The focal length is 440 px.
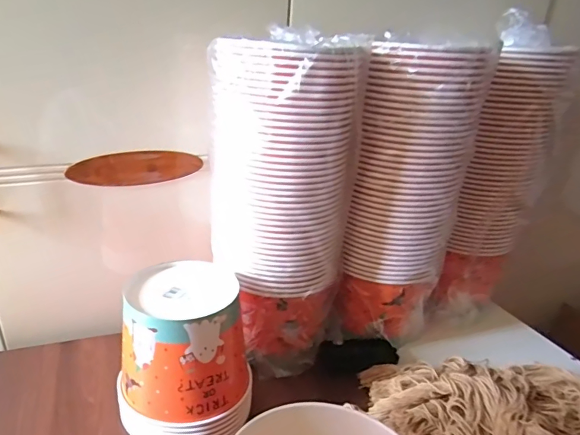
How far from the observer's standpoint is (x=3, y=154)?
572 millimetres

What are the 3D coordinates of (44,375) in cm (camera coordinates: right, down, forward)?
(-34.8, 22.4, 58.3)

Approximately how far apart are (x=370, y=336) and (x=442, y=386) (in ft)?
0.473

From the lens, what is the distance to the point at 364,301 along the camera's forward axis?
651mm

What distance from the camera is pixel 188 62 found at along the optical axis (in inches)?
27.16

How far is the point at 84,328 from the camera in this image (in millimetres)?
671

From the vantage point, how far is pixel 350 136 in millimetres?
544

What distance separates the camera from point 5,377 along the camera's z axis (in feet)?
1.893

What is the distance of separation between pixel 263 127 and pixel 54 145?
0.347 meters

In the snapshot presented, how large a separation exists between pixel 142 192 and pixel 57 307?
0.738 feet

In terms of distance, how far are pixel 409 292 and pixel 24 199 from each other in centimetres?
56.1

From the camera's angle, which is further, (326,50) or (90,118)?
(90,118)

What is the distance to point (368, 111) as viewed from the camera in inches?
21.95

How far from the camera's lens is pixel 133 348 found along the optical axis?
46.5 cm

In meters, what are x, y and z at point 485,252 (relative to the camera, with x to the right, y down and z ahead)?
(0.308, 0.058, 0.732)

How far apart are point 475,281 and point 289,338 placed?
0.344m

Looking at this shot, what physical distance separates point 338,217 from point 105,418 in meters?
0.395

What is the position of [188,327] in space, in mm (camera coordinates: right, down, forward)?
(-106, 115, 444)

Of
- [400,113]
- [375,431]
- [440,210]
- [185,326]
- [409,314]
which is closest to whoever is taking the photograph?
[375,431]

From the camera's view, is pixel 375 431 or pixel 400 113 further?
pixel 400 113

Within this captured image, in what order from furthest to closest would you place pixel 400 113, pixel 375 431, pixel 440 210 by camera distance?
pixel 440 210, pixel 400 113, pixel 375 431

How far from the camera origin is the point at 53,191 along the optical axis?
1.966 ft

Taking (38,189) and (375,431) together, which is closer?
(375,431)
